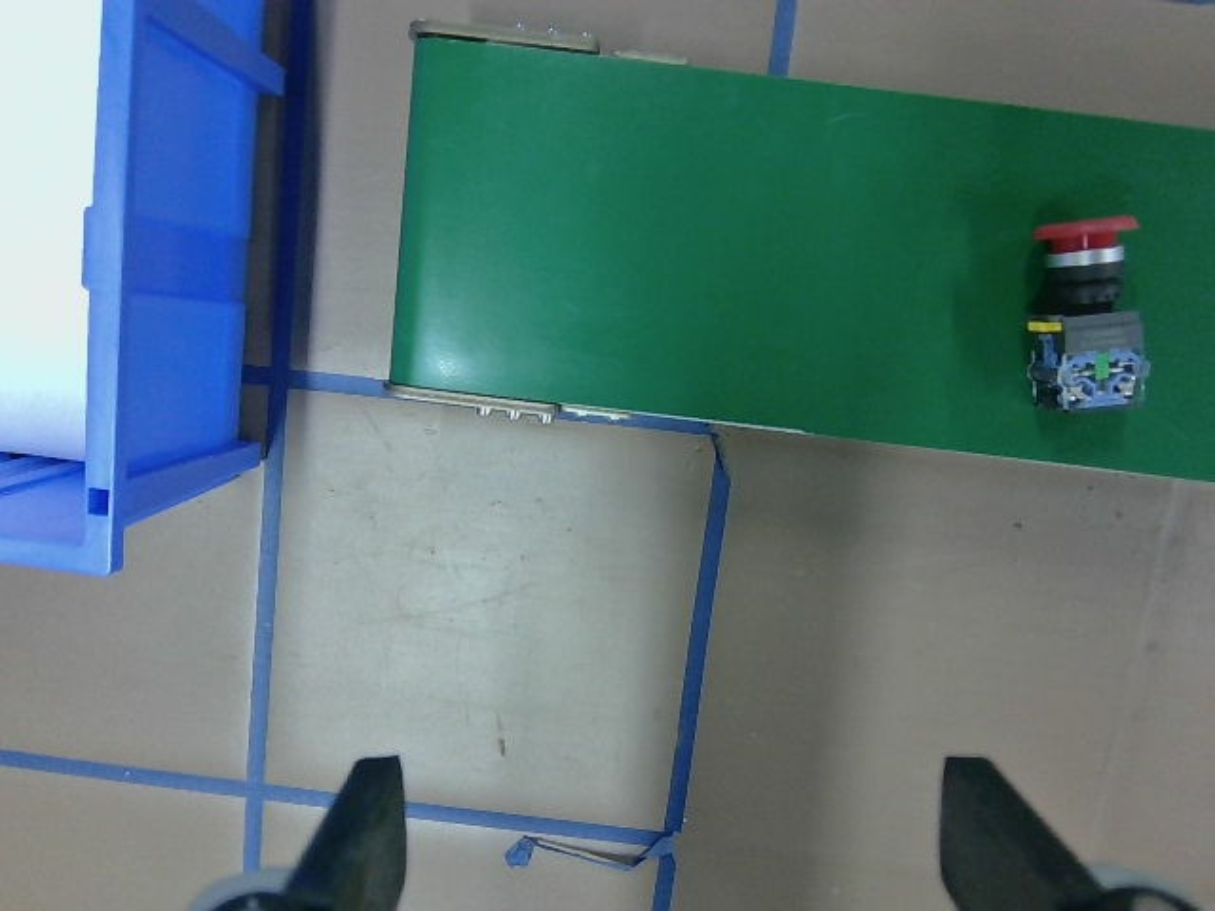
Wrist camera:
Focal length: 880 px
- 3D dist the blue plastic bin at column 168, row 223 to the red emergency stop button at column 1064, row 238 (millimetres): 378
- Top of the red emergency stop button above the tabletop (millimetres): 83
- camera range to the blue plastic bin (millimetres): 368
